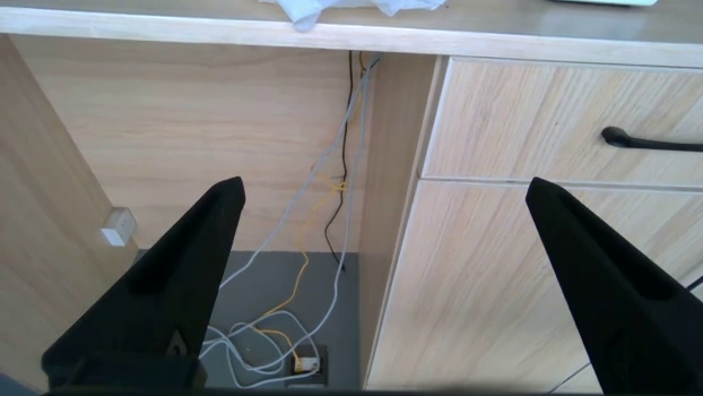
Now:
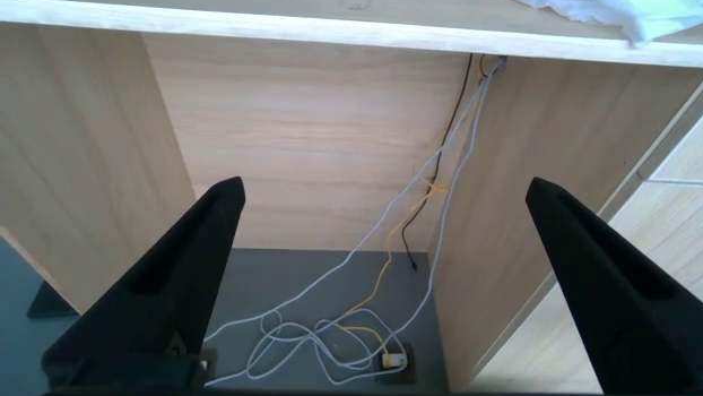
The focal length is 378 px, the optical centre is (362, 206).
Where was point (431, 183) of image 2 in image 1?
[337, 182]
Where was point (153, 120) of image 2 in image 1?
[30, 120]
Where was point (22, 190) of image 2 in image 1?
out of view
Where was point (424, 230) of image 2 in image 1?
[348, 230]
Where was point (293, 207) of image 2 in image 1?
hidden
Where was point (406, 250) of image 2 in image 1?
[330, 250]
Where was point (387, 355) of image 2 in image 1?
[298, 359]
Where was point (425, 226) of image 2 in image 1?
[348, 227]
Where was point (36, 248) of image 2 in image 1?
out of view
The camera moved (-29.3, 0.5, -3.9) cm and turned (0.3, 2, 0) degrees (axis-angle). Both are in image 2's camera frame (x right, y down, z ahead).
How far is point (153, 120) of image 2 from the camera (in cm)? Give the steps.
Match in image 1: (30, 120)
Lens distortion: small
Corrected for the turn = (30, 120) rotated by (-0.3, -2, 0) degrees = (6, 119)
Shift in x = 6 − 153 = -147 px
Pixels from centre = 6 − 362 = -356 px
Depth = (focal length × move right − pixels from centre × move ahead) / shift = (378 × (-29.3) − (-356) × (-3.9)) / (-147) = (-11075.4 − 1388.4) / (-147) = -12463.8 / (-147) = 84.8 cm
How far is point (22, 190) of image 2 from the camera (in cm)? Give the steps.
Match in image 1: out of view, so can't triangulate
Estimated depth ≈ 50.8 cm
